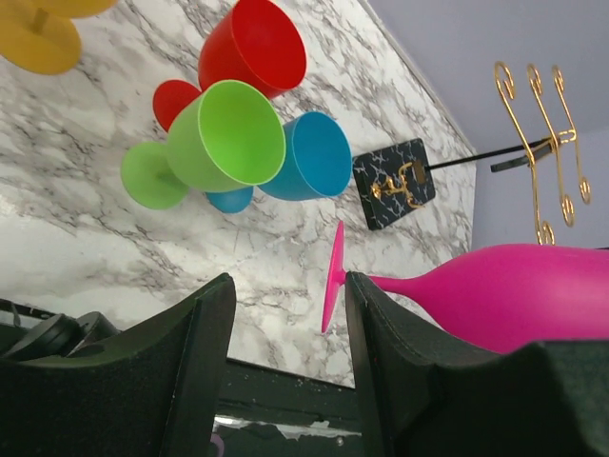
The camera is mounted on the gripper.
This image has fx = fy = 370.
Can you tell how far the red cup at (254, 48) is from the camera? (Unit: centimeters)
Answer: 35.9 centimeters
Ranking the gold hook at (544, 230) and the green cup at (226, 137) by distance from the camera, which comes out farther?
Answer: the gold hook
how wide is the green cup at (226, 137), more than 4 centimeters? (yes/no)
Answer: yes
